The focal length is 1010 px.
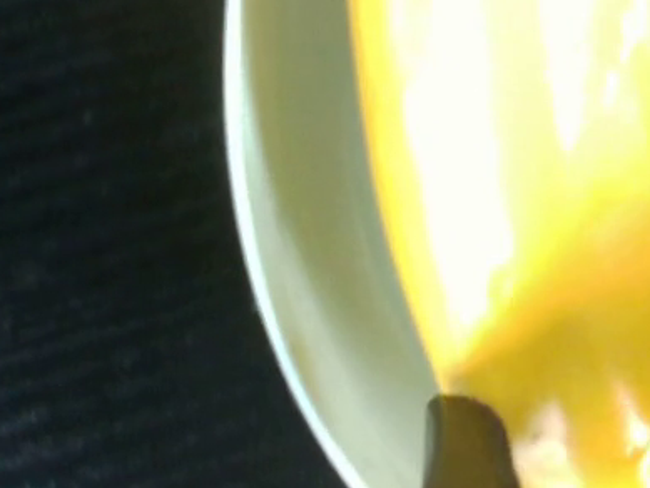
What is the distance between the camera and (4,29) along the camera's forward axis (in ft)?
0.380

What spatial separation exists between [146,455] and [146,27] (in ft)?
0.170

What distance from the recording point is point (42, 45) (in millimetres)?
116

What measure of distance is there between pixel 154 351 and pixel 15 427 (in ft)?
0.065

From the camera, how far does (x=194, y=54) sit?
117 mm

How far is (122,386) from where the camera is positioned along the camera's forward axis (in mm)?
124

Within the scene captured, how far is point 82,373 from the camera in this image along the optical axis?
12.3 cm

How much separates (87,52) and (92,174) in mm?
14

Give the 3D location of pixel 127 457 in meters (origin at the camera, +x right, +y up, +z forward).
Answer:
(-0.025, -0.027, 0.126)

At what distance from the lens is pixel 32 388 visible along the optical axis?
0.124 metres

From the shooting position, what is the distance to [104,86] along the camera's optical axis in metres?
0.117

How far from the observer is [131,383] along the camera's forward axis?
0.124 meters

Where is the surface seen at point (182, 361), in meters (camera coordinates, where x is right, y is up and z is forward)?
(-0.017, -0.014, 0.124)

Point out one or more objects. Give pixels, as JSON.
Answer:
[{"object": "banana", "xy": [508, 157]}]

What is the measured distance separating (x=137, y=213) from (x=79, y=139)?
11 mm
